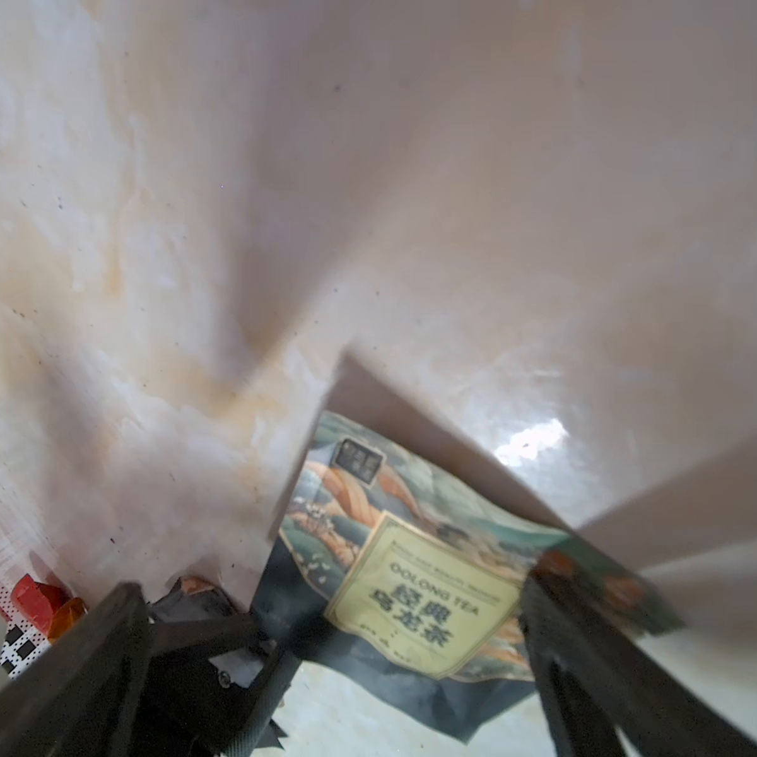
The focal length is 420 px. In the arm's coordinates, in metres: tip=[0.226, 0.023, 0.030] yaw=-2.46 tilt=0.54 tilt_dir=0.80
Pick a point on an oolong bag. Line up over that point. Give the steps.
Oolong bag: at (399, 563)
Where the gripper would land: (374, 546)
Error right in the picture ≈ 0.007 m
Error up in the picture ≈ -0.002 m
Picture right, in the arm's axes = (cos(yaw), sin(yaw)) = (cos(-2.46), sin(-2.46)) = (-0.777, -0.630)
Picture up, in the arm's axes = (-sin(yaw), cos(yaw)) = (0.630, -0.777)
Move = error right · picture right + error up · picture up = 0.007 · (-0.777, -0.630) + (-0.002) · (0.630, -0.777) = (-0.007, -0.003) m
Goal = tip + move = (0.226, 0.023) + (-0.007, -0.003) = (0.219, 0.020) m
Length of the move = √((-0.007)² + (-0.003)²) = 0.008 m
Lined up before moving (within 0.02 m)? 0.008 < 0.02, so yes
